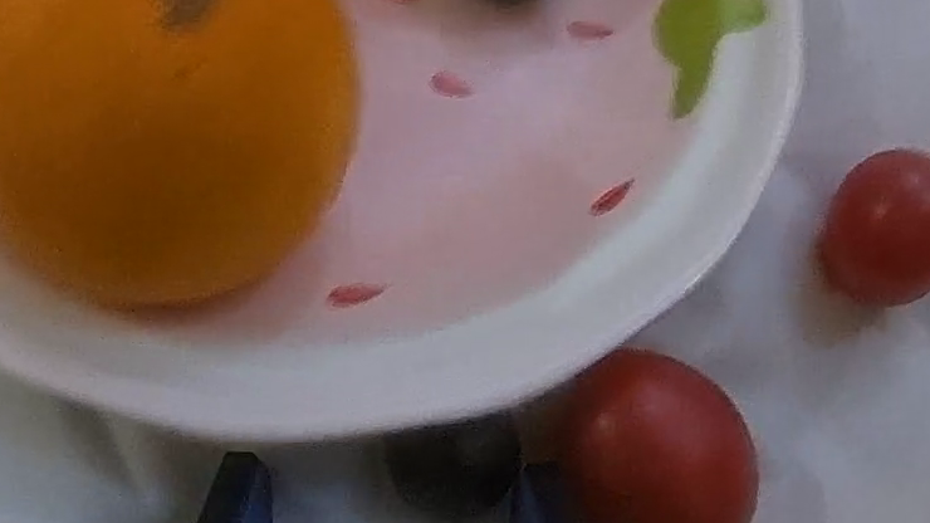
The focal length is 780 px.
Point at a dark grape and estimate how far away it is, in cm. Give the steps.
Location: (453, 468)
Endpoints: (391, 483), (521, 461)
Span in the image = √((521 − 391)² + (483 − 461)²) = 132 px
True span ≈ 2.1 cm
Distance = focal length × true span / span in the image = 780 × 2.1 / 132 = 12.4 cm
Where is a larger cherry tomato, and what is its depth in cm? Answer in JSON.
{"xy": [661, 454], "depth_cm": 11.0}
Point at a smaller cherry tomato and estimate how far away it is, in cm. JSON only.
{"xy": [885, 226], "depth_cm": 12.5}
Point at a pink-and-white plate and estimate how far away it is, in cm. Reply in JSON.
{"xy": [742, 182], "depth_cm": 12.1}
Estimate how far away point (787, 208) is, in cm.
14.3
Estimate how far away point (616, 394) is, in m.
0.12
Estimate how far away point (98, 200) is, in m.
0.09
